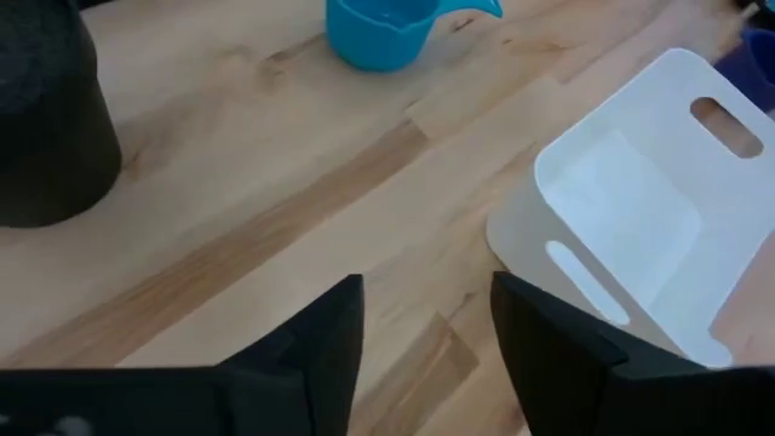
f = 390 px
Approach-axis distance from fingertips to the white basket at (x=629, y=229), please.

approx. 20.4 cm

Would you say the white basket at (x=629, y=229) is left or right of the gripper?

right

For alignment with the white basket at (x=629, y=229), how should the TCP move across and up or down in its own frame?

18.5 cm right, 6.0 cm down

